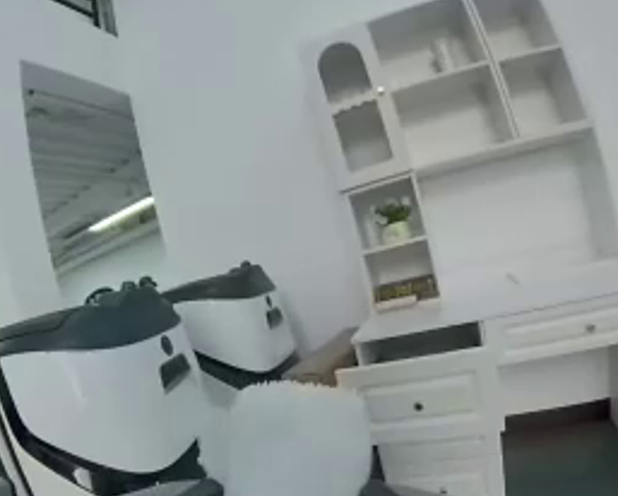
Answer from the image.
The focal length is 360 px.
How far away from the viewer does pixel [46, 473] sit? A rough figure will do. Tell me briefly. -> The camera sees pixel [46, 473] at a depth of 562 millimetres.
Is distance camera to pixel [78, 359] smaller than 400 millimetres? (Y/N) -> N
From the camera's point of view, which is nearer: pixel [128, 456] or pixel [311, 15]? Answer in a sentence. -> For pixel [128, 456] versus pixel [311, 15], closer to the camera is pixel [128, 456].
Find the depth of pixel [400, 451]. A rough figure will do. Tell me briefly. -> The camera depth at pixel [400, 451] is 1044 millimetres.
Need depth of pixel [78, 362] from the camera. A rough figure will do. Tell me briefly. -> Looking through the camera, pixel [78, 362] is about 631 millimetres away.
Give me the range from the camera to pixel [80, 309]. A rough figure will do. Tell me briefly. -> Pixel [80, 309] appears at a camera distance of 695 millimetres.
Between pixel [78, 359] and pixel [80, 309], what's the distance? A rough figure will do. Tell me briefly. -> Going straight from pixel [78, 359] to pixel [80, 309] covers 116 millimetres.
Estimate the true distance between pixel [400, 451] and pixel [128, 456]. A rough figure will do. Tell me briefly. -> Straight-line distance, pixel [400, 451] to pixel [128, 456]: 836 millimetres.
